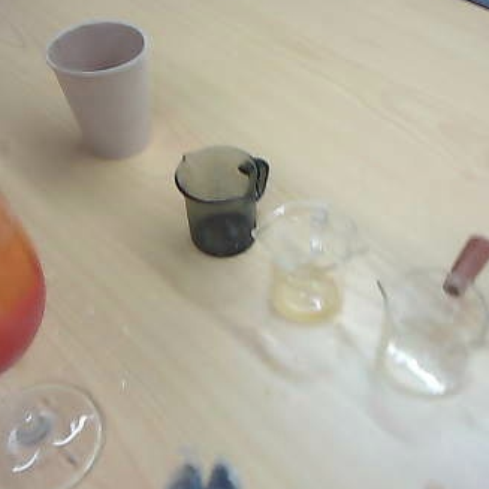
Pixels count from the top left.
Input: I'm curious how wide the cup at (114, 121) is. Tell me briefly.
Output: 2.5 inches
